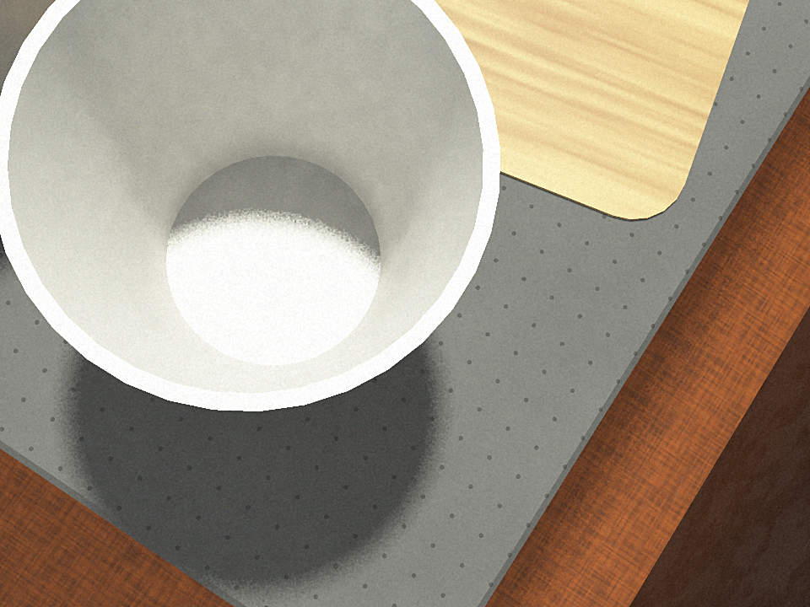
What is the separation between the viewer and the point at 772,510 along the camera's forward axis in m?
0.962

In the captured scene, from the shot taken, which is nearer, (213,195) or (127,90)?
(127,90)

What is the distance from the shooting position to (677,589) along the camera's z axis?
3.455 feet

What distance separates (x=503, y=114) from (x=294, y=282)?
73mm

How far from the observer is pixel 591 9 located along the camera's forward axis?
304 mm

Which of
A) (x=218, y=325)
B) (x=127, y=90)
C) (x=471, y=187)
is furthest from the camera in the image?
(x=218, y=325)

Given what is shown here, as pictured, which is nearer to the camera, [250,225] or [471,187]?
[471,187]

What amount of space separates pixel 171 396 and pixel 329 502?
0.348 feet

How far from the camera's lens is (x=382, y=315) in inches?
9.73

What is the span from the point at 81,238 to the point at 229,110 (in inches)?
2.22

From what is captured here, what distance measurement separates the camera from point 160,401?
28.1 cm

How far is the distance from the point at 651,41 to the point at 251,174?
0.383ft

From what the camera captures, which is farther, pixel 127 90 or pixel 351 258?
pixel 351 258

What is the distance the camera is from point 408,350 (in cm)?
18.7

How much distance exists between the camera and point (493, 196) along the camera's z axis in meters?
0.192

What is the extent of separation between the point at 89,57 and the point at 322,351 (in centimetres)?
10.4

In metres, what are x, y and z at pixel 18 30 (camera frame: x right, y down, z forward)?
(-0.088, -0.062, 0.250)

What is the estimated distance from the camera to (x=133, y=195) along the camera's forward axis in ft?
0.826

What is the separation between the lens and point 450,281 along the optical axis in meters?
0.189

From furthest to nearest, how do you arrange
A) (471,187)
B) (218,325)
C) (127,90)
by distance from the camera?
1. (218,325)
2. (127,90)
3. (471,187)

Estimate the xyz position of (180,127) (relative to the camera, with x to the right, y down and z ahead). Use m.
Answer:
(-0.052, -0.041, 0.254)

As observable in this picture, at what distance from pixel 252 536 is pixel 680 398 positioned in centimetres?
97.1

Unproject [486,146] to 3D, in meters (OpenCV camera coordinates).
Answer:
(0.014, -0.028, 0.193)
